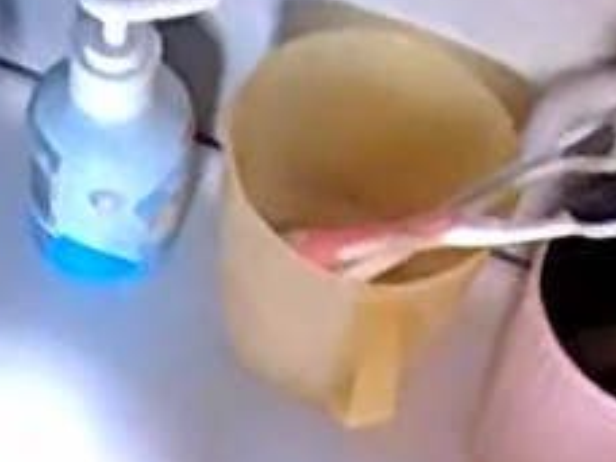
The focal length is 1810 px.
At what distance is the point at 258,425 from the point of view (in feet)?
2.159

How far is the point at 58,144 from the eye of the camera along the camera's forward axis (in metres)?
0.569

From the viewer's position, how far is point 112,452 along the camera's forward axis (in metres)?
0.664

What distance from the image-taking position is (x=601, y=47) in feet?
1.826

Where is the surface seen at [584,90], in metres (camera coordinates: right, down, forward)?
(0.084, -0.043, 0.565)

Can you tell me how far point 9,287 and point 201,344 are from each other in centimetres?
7.3

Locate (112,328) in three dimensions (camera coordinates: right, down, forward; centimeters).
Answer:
(-7.1, 3.5, 65.4)

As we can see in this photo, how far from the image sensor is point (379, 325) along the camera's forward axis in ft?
1.736

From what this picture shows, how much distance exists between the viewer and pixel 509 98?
0.577m

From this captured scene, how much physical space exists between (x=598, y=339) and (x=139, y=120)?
162 millimetres

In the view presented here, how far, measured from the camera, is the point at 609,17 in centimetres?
54.7

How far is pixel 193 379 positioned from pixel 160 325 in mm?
23

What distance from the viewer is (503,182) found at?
1.783 feet

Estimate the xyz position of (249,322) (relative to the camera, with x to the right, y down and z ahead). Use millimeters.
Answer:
(-18, 29, 566)

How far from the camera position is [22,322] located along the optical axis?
2.141 feet
